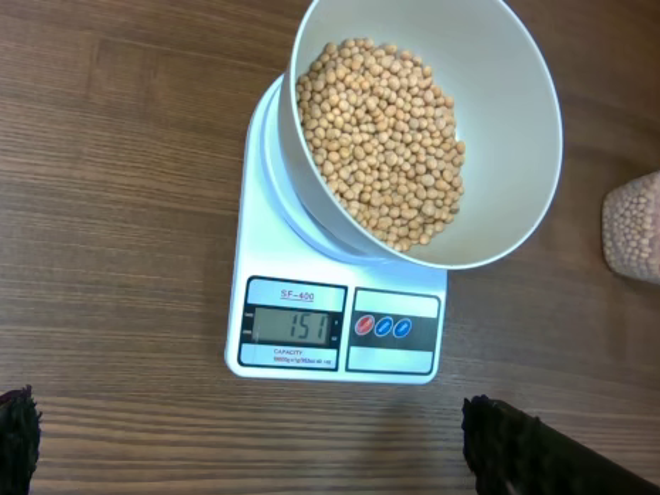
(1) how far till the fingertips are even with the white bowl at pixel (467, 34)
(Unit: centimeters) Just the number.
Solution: 23.7
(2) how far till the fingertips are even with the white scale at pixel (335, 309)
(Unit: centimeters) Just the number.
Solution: 18.0
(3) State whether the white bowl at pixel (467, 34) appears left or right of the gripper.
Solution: right
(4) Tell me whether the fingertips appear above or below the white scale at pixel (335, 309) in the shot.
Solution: below
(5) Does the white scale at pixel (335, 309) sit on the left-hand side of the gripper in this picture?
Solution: no
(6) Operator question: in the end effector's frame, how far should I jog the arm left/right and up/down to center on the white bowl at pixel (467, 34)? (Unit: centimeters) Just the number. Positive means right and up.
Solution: 12.3, 7.1
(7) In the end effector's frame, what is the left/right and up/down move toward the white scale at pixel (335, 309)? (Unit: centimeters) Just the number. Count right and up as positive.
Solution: 4.6, -8.9
